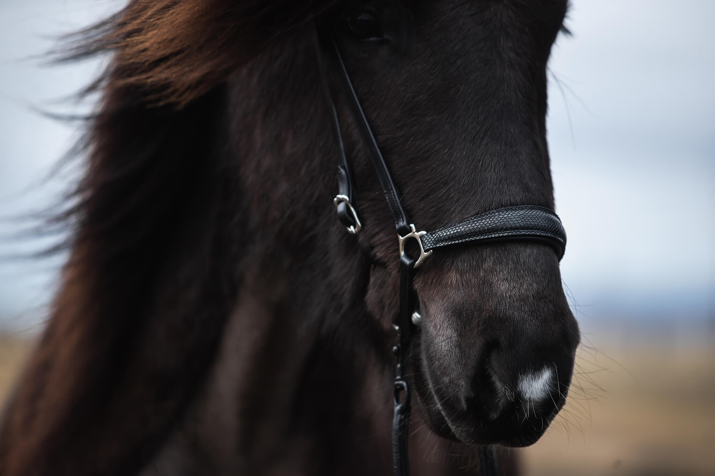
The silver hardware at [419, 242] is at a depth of 0.678m.
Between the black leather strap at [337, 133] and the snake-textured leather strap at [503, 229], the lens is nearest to the snake-textured leather strap.
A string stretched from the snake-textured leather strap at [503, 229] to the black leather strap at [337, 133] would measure 0.212m.
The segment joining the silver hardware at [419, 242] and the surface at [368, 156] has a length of 0.108m.
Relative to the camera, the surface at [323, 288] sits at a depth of 0.838m.
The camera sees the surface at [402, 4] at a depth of 0.697m.
